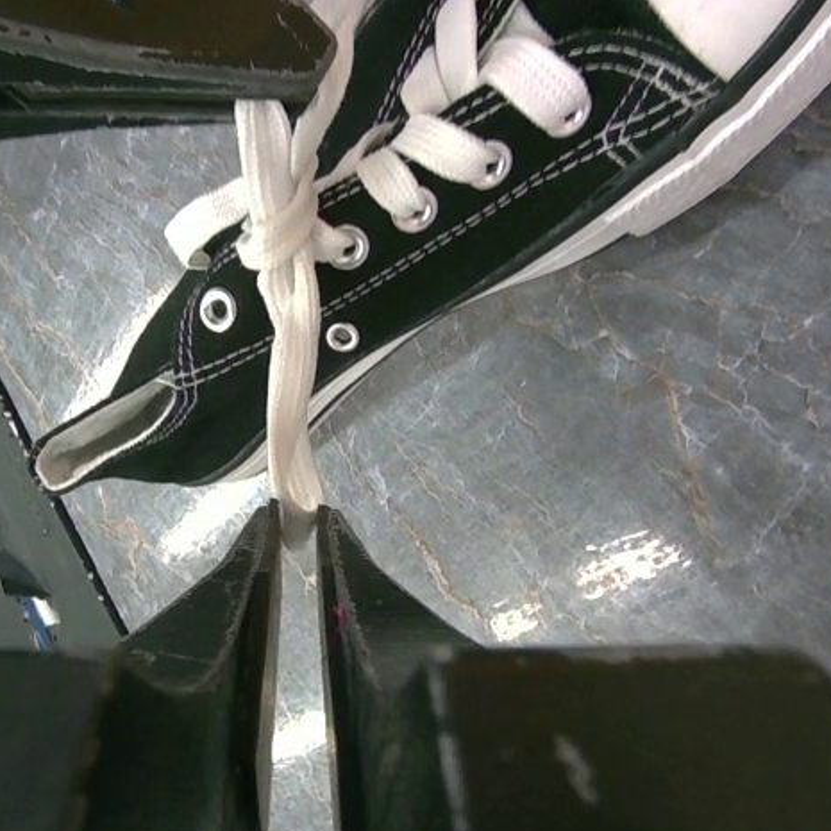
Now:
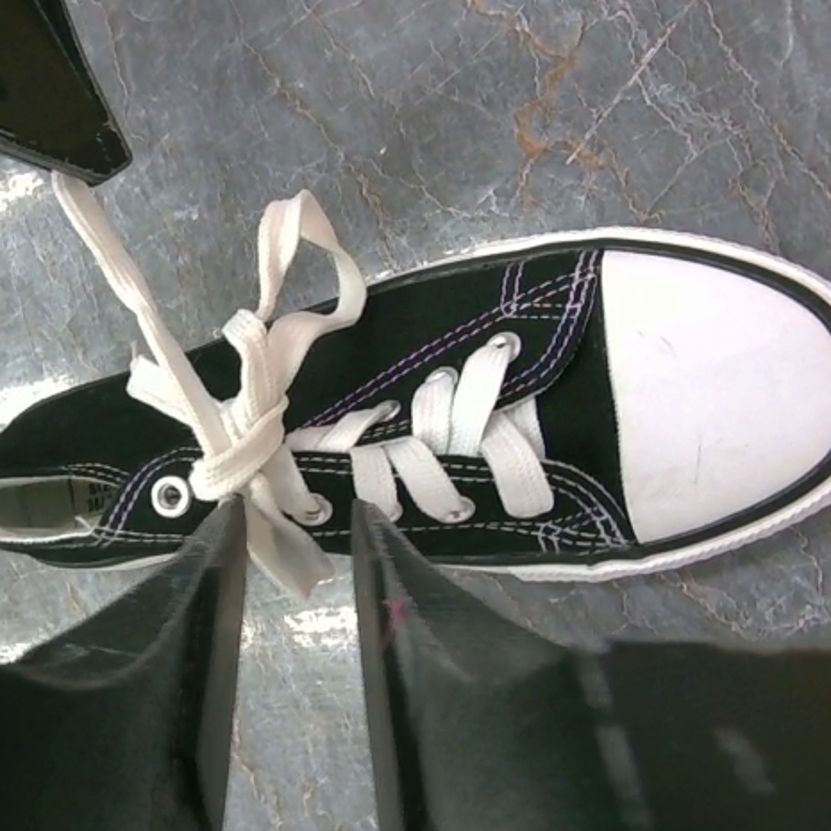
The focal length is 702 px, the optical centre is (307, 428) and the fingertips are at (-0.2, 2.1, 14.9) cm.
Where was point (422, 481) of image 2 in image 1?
[438, 151]
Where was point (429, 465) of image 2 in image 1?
[437, 130]
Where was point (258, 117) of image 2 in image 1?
out of view
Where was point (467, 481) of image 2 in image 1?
[480, 119]
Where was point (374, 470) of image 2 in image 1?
[383, 169]
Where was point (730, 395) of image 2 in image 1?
out of view
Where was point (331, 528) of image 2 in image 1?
[382, 266]
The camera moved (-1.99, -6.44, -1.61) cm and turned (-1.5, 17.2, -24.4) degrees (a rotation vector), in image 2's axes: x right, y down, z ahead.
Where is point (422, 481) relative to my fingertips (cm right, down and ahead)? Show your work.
In image 1: (438, 151)
Lens distortion: small
With the camera's turn undone = (438, 151) rotated by (1.5, -17.2, 24.4) degrees = (336, 173)
Disparity in y = 173 - 481 = -308 px
Pixels from centre = 173 - 428 = -255 px
Depth = (focal length * move down - pixels from centre * move ahead) / disparity = (702 * (-6.44) - (-255) * (-1.61)) / (-308) = (-4520.88 - 410.55) / (-308) = -4931.43 / (-308) = 16.0 cm
Right of the camera = (x - centre x) * depth / focal length = (422 - 307) * 16.0 / 702 = 2.6 cm
Down from the camera = (y - centre y) * depth / focal length = (481 - 428) * 16.0 / 702 = 1.2 cm
Offset = (right, down, depth) - fingertips = (2.6, 1.2, 16.0) - (-0.2, 2.1, 14.9) = (2.8, -0.9, 1.1) cm
Is that point where the fingertips would close? maybe
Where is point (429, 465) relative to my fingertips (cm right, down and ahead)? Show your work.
In image 1: (437, 130)
Lens distortion: small
With the camera's turn undone = (437, 130) rotated by (1.5, -17.2, 24.4) degrees = (344, 154)
Disparity in y = 154 - 465 = -311 px
Pixels from centre = 154 - 428 = -274 px
Depth = (focal length * move down - pixels from centre * move ahead) / disparity = (702 * (-6.44) - (-274) * (-1.61)) / (-311) = (-4520.88 - 441.14) / (-311) = -4962.02 / (-311) = 16.0 cm
Right of the camera = (x - centre x) * depth / focal length = (429 - 307) * 16.0 / 702 = 2.8 cm
Down from the camera = (y - centre y) * depth / focal length = (465 - 428) * 16.0 / 702 = 0.8 cm
Offset = (right, down, depth) - fingertips = (2.8, 0.8, 16.0) - (-0.2, 2.1, 14.9) = (3.0, -1.3, 1.1) cm
Is that point where the fingertips would close? no
